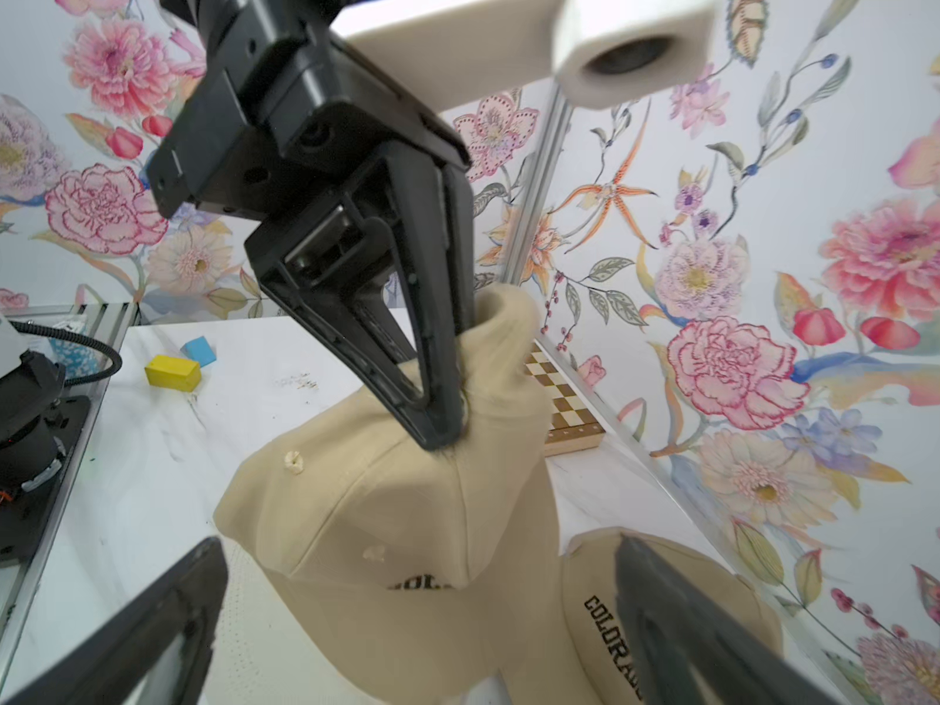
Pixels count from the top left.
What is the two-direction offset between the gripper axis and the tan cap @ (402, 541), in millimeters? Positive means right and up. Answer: (-6, -32)
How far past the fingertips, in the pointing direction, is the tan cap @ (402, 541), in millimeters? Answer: 30
